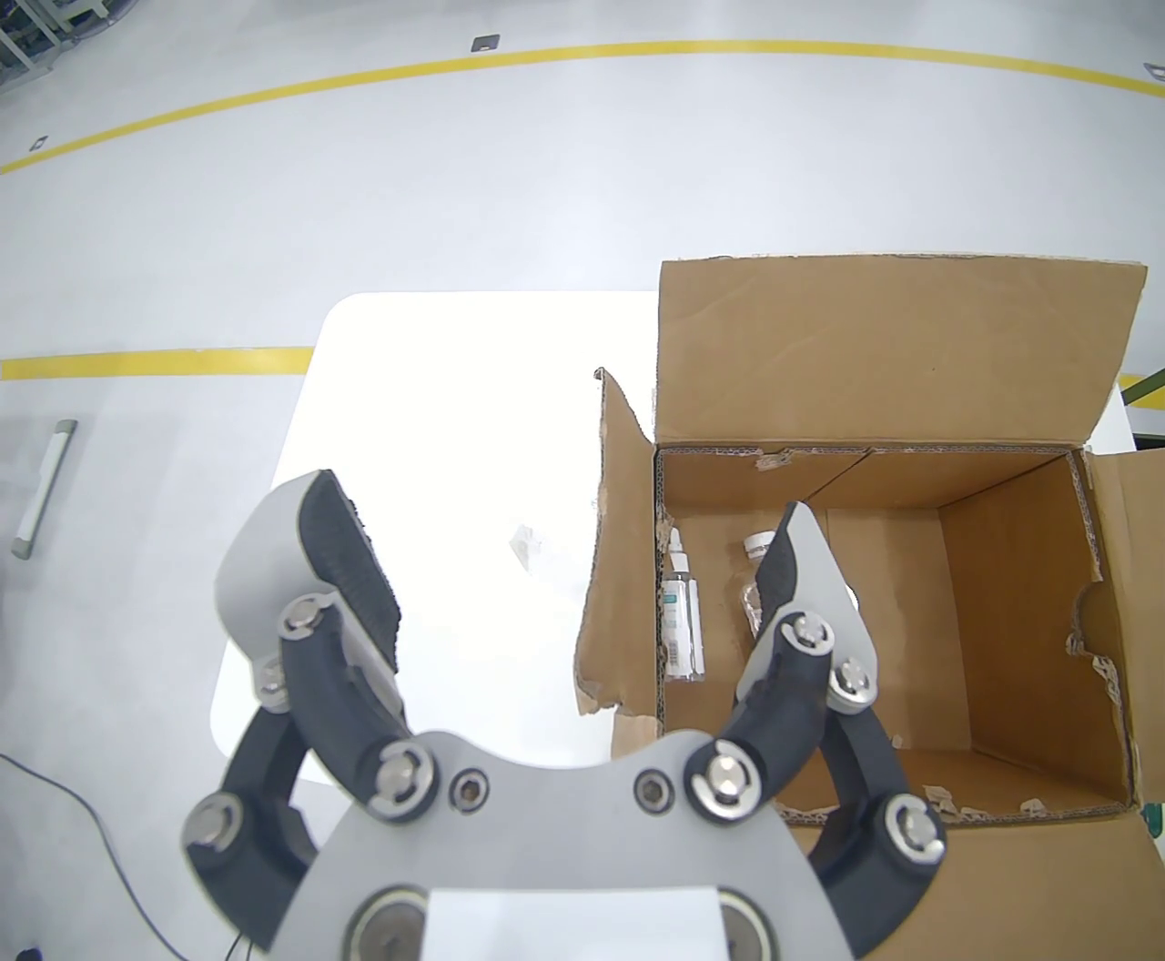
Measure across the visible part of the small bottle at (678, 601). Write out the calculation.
Physical size ≈ 14.3 cm
Edge pixels: (673, 528), (685, 681)
Size in pixels = √((685 − 673)² + (681 − 528)²) = 153 px
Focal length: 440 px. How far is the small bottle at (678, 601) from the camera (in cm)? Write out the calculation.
Depth = focal length × physical size / size in pixels = 440 × 14.3 / 153 = 41.1 cm
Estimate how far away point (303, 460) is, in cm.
53.4
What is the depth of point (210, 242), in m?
1.551
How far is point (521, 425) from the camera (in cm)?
51.5
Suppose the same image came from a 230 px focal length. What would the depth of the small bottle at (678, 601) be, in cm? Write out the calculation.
Depth = focal length × physical size / size in pixels = 230 × 14.3 / 153 = 21.5 cm
